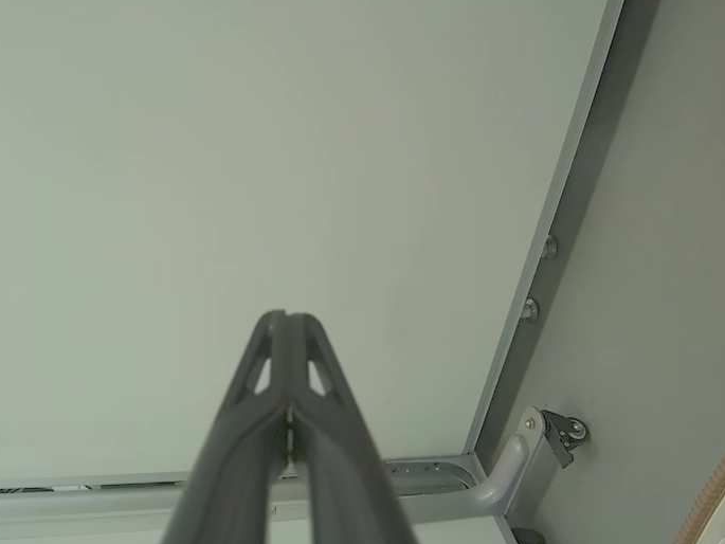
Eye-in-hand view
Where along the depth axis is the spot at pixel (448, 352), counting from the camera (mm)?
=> Maybe 829 mm.
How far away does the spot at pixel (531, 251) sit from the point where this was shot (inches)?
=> It's roughly 30.1 in from the lens.
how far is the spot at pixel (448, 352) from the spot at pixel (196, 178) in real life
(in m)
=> The distance is about 0.464 m.
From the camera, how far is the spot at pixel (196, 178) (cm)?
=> Estimated at 59.8 cm.
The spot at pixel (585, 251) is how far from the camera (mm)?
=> It's about 774 mm away.
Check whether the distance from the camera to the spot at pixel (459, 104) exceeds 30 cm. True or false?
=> True
